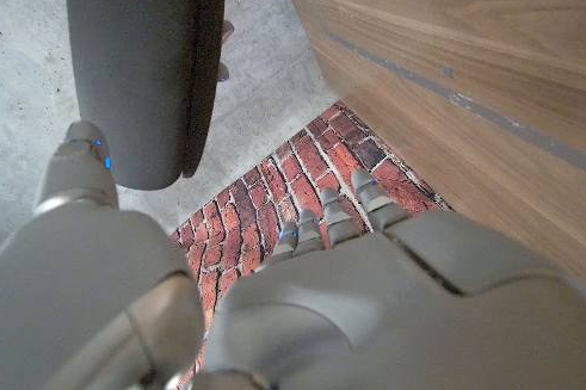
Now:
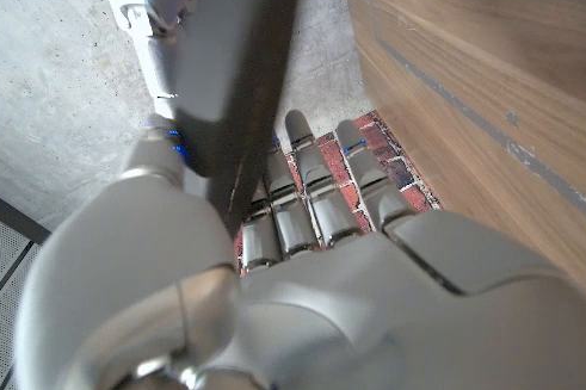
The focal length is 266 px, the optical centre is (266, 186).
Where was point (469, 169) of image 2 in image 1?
[427, 129]
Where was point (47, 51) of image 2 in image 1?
[9, 107]
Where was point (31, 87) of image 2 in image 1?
out of view
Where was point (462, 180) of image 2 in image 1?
[424, 141]
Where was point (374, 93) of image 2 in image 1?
[335, 84]
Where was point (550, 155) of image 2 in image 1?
[483, 95]
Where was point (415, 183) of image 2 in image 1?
[387, 156]
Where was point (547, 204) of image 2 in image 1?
[492, 139]
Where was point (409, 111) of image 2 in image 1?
[367, 91]
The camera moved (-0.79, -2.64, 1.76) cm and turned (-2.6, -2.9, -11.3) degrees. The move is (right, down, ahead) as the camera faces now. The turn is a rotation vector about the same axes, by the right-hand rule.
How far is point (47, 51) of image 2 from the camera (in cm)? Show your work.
Match in image 1: (9, 107)
Lens distortion: small, but non-square pixels can throw off triangulation
Depth ≈ 82.3 cm
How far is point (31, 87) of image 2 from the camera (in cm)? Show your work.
Match in image 1: out of view, so can't triangulate
Depth ≈ 88.9 cm
